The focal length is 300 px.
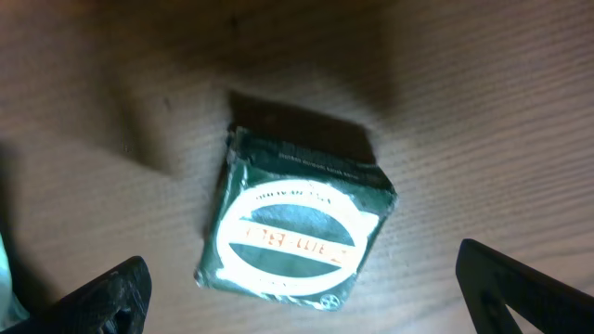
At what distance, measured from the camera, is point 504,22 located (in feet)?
0.36

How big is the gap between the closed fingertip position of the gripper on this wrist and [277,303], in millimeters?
75

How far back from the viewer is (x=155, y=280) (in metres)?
0.15

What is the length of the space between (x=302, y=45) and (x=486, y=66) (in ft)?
0.24

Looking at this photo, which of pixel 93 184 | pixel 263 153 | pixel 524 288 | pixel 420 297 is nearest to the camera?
pixel 524 288

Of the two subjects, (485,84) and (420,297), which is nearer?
(485,84)

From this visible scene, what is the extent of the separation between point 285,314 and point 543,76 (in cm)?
16.2

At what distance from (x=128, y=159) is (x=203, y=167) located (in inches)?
1.18

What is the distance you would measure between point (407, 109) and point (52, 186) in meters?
0.15

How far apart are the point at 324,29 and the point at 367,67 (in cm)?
2.1

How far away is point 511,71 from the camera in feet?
0.38

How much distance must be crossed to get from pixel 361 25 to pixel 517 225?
0.12 meters

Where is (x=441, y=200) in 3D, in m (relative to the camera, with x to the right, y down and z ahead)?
(0.068, 0.016, 0.139)

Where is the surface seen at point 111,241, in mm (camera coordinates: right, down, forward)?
(-83, 35, 137)

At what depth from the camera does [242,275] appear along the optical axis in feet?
0.37

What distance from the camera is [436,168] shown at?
0.433 feet

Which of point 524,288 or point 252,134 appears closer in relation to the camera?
point 524,288

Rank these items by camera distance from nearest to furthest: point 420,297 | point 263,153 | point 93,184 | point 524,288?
1. point 524,288
2. point 263,153
3. point 93,184
4. point 420,297

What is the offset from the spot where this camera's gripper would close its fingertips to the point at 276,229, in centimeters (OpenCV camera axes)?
(-0.6, -1.2, 1.1)

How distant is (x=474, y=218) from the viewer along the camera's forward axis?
145 millimetres

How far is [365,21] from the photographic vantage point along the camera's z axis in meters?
0.11

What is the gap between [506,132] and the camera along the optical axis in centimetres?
12.7

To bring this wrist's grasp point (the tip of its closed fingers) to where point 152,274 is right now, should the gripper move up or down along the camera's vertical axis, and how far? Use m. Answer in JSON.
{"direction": "down", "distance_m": 0.018}

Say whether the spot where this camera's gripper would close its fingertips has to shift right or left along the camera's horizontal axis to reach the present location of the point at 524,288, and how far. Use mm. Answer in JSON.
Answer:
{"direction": "right", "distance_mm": 52}

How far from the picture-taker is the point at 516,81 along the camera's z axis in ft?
0.39

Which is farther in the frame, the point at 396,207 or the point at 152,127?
the point at 396,207

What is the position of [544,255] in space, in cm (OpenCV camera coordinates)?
(13.2, 4.7, 15.7)
